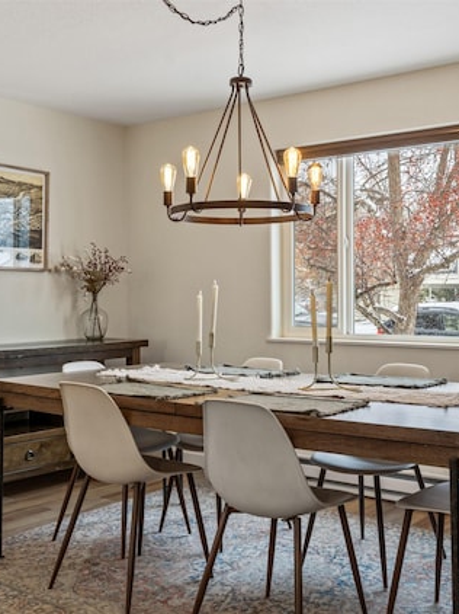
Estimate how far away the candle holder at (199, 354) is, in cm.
336.1
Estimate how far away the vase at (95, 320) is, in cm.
493.4
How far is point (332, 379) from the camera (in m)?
2.889
